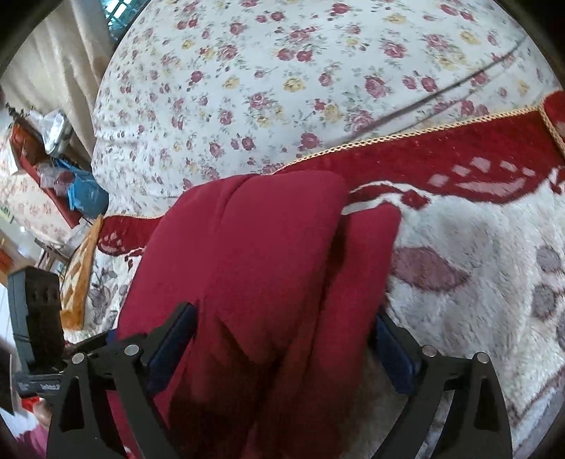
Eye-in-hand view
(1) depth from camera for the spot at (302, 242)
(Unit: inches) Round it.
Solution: Looks like 4 inches.
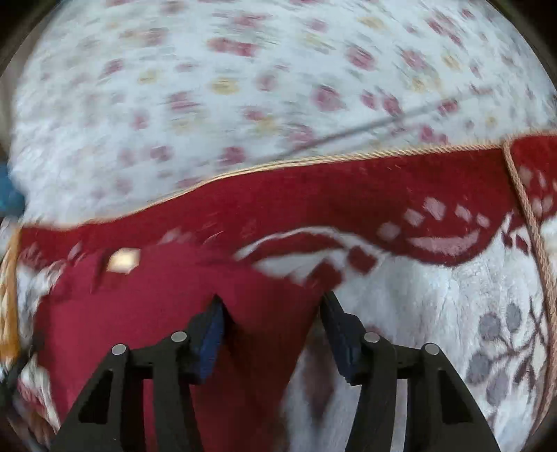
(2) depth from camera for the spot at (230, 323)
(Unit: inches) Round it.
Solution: Looks like 5 inches.
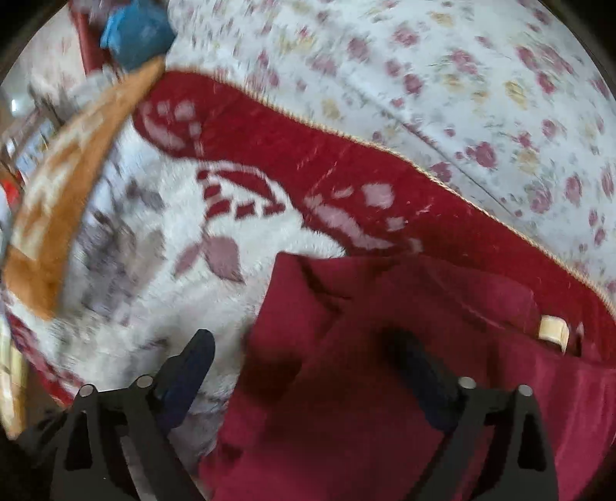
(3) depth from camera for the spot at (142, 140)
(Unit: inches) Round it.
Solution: Looks like 8 inches.
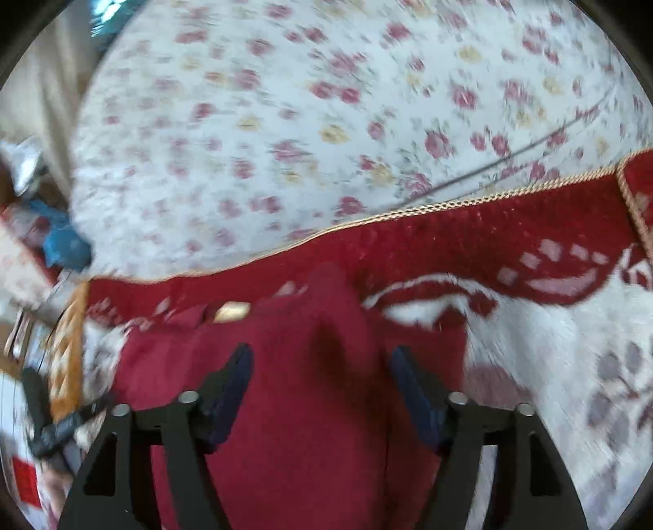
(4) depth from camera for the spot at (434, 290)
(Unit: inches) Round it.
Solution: Looks like 7 inches.
